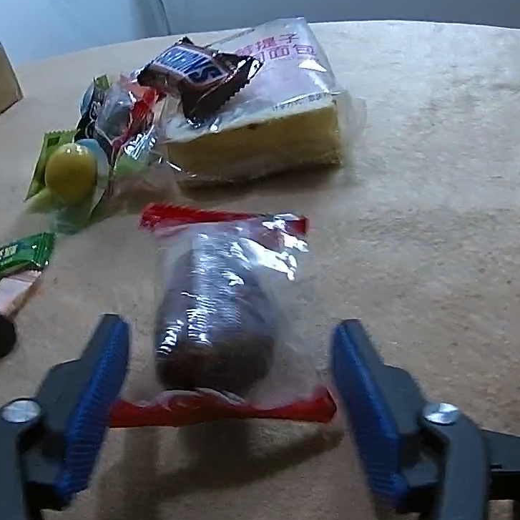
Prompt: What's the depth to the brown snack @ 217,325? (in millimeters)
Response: Around 106 mm

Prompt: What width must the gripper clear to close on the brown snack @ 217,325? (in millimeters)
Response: Around 32 mm

